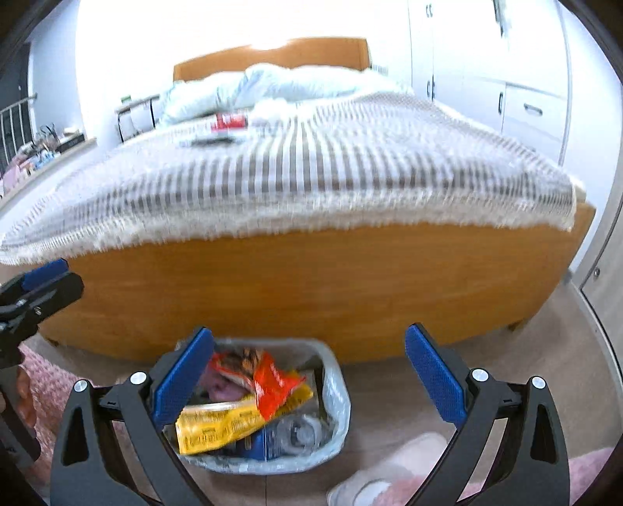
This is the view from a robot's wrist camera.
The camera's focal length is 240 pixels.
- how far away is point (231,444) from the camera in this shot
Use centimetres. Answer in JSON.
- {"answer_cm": 26.1}
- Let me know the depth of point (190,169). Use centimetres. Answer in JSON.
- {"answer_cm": 20.9}
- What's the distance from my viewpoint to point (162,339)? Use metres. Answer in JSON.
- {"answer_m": 0.355}
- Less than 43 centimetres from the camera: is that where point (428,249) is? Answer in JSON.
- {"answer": true}
